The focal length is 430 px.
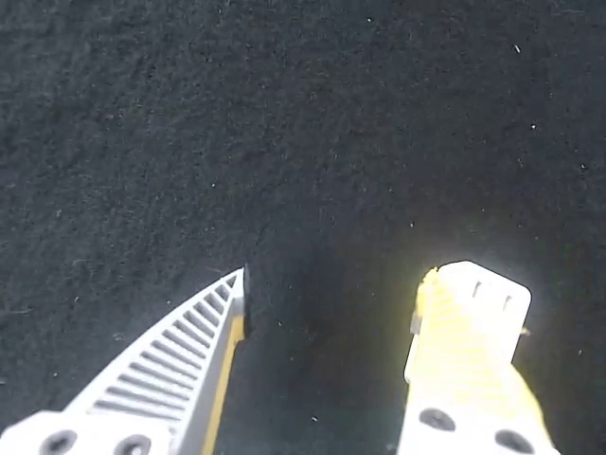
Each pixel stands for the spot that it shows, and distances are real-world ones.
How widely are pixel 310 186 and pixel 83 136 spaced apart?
91 mm

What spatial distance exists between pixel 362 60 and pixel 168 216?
4.33 inches

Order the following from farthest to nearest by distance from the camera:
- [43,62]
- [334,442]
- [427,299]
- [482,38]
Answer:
[482,38], [43,62], [334,442], [427,299]

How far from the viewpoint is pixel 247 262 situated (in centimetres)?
16.5

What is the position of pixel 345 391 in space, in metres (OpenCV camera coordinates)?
(0.019, 0.062, 0.158)

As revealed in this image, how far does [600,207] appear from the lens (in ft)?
0.624

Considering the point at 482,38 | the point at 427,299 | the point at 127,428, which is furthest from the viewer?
the point at 482,38

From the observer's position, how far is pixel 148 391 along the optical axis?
0.270 feet

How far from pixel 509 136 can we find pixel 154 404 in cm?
18.2

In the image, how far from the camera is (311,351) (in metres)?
0.160

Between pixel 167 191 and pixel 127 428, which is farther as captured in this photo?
pixel 167 191

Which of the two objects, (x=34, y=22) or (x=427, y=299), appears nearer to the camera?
(x=427, y=299)

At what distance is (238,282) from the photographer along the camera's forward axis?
4.61 inches

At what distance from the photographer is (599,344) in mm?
174

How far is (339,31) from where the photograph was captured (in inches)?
7.76

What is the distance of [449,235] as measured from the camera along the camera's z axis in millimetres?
178

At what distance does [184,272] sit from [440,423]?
109 mm

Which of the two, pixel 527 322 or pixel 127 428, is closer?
pixel 127 428

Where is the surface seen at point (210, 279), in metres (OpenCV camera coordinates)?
(-0.031, 0.022, 0.162)

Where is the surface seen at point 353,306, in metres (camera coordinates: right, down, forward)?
(0.024, 0.033, 0.166)

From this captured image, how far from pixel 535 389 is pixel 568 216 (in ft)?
0.244

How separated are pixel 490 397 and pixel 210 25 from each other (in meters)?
0.176

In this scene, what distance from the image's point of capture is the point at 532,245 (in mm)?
182
